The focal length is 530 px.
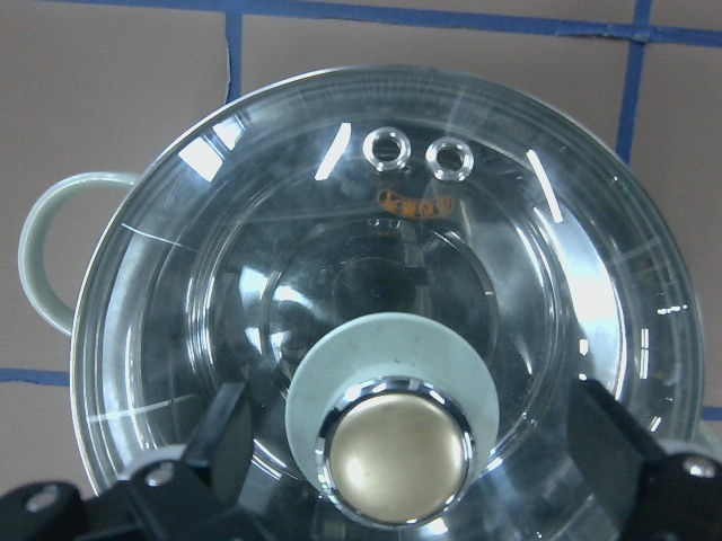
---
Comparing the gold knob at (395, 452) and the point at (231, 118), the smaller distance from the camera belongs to the gold knob at (395, 452).
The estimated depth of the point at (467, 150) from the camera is 185 mm.
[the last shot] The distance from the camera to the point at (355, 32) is 309 mm.
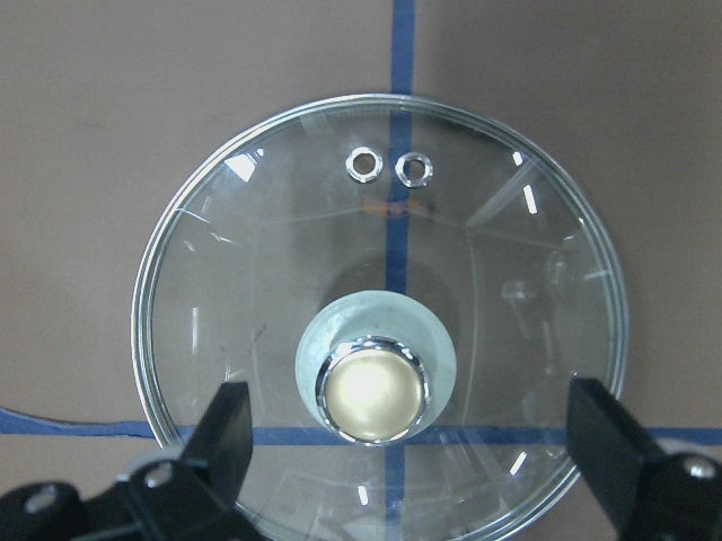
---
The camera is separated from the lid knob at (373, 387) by 196 mm.
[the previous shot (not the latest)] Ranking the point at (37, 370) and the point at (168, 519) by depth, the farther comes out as the point at (37, 370).
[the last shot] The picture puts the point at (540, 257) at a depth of 273 mm.
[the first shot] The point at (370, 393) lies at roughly 143 mm from the camera.
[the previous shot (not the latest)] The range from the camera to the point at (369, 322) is 163 mm.
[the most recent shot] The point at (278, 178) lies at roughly 268 mm from the camera.
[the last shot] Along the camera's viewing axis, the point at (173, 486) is 96 mm out.
